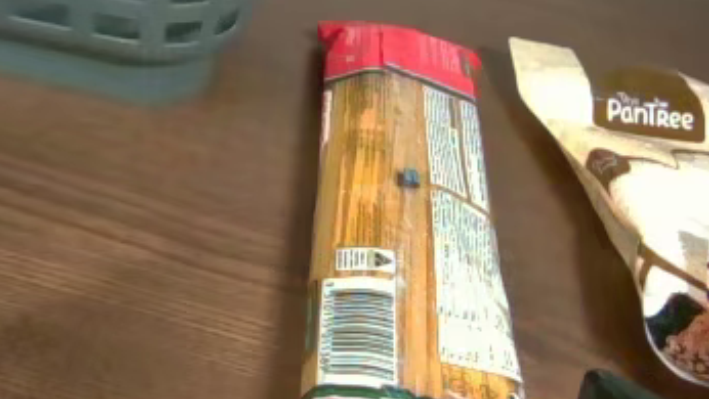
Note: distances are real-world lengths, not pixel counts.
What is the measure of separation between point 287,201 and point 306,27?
14.9cm

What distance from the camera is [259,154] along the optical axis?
32.6 cm

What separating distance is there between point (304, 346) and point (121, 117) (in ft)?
0.494

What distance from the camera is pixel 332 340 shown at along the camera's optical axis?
9.23 inches

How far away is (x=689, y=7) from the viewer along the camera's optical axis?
23.75 inches

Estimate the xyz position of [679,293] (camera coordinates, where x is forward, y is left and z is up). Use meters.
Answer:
(0.310, -0.135, -0.039)

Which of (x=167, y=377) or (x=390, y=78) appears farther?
(x=390, y=78)

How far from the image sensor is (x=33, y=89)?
1.005ft

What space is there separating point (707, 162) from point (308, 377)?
27.4 centimetres

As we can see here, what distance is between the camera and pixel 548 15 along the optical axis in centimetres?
52.1

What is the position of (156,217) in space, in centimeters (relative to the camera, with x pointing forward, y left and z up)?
(28.1, 8.6, -0.8)

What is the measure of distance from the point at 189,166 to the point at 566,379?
7.33 inches

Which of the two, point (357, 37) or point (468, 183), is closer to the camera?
point (468, 183)

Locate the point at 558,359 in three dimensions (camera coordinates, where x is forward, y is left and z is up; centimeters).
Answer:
(30.1, -8.4, -6.7)

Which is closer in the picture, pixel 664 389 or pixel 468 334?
pixel 468 334

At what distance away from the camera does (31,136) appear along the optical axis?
28.8 cm

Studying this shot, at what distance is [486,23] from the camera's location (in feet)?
1.587

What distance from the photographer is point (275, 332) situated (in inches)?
10.40

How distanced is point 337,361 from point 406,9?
0.304m

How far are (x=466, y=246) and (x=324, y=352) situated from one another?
0.079 meters

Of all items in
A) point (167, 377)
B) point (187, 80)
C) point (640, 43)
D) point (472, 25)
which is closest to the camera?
point (167, 377)

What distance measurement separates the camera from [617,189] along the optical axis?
1.150 ft

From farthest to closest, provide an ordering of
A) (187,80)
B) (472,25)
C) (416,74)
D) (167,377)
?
(472,25) → (416,74) → (187,80) → (167,377)
